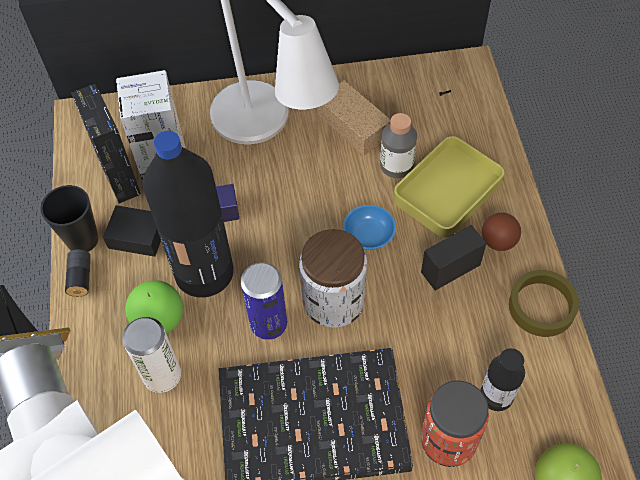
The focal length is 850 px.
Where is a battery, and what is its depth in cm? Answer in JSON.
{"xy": [77, 273], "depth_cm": 122.3}
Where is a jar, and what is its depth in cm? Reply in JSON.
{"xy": [454, 423], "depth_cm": 100.1}
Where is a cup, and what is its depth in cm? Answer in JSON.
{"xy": [67, 211], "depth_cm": 126.4}
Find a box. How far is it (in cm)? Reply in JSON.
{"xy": [354, 118], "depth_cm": 134.7}
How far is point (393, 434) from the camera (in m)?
1.09
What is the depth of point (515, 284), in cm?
120.7
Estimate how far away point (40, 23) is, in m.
1.36
